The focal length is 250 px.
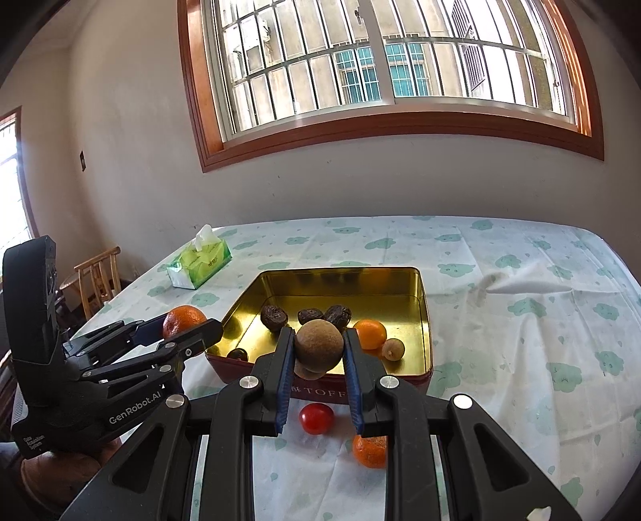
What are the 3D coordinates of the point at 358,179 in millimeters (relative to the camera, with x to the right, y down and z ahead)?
(121, -286, 715)

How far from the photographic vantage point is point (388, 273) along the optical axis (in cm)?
32.6

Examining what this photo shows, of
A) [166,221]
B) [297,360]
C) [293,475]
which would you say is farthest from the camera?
[166,221]

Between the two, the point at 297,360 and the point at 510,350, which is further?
the point at 510,350

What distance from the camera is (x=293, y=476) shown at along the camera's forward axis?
0.155m

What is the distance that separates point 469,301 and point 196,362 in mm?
379

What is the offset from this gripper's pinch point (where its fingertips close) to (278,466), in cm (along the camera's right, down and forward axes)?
(-3.6, 13.3, 3.5)

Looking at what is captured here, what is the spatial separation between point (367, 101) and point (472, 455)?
924mm

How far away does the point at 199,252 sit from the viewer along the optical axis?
494 millimetres

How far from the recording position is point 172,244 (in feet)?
4.111

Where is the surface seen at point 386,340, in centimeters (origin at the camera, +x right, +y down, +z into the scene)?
(7.3, 7.3, 25.3)

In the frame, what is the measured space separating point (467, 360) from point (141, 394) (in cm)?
28.2

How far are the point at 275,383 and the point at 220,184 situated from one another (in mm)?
1010

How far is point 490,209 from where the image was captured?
58.7 centimetres

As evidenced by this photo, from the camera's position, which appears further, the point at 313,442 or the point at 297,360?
the point at 313,442

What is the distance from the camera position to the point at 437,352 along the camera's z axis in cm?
24.4

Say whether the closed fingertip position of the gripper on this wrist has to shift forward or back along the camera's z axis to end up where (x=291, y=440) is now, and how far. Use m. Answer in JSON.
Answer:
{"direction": "forward", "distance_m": 0.058}

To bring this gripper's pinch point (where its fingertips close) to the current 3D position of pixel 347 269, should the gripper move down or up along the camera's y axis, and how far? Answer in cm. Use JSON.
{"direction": "up", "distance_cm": 4.1}

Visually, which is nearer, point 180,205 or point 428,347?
point 428,347

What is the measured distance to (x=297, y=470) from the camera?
6.28 inches

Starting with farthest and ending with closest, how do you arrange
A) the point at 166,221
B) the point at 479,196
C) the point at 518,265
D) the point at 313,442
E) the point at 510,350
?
the point at 166,221 → the point at 479,196 → the point at 518,265 → the point at 510,350 → the point at 313,442

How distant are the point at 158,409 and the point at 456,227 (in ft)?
1.983

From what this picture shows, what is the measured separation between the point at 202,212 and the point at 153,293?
2.109ft

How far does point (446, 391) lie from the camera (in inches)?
7.80

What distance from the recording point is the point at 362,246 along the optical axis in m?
0.505

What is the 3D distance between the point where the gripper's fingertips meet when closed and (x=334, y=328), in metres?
0.019

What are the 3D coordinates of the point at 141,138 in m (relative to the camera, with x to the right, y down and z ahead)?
(-0.964, -0.727, 0.935)
